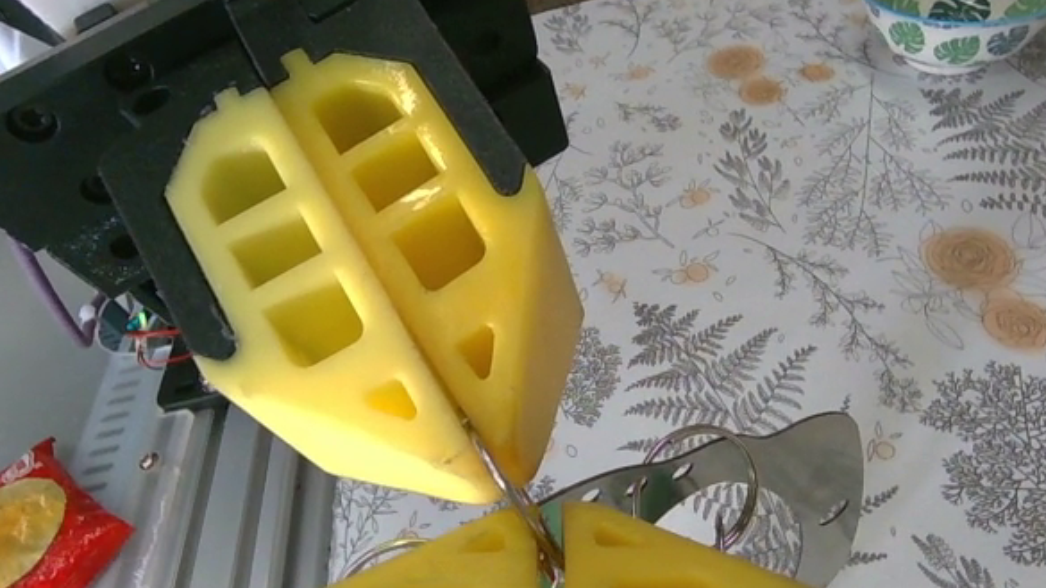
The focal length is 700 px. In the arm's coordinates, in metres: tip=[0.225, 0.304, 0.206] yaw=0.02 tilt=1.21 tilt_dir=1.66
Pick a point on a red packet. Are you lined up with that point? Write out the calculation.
Red packet: pixel (42, 537)
Going straight down, the gripper lands at: (550, 538)
Gap right in the image ~ -0.270 m
Gap up in the image ~ 0.097 m
Image right, in the arm's axes = (cos(yaw), sin(yaw)) = (cos(0.02), sin(0.02)) = (1.000, 0.020)
Image up, in the arm's axes = (-sin(yaw), cos(yaw)) = (-0.020, 1.000)
Move = gap right * image right + gap up * image up = -0.270 * (1.000, 0.020) + 0.097 * (-0.020, 1.000) = (-0.272, 0.092) m
Target = tip + move = (0.225, 0.304) + (-0.272, 0.092) = (-0.047, 0.396) m
Length of the move = sqrt((-0.272)**2 + 0.092**2) = 0.287 m
Lined up (within 0.02 m)? 0.287 >= 0.02, so no
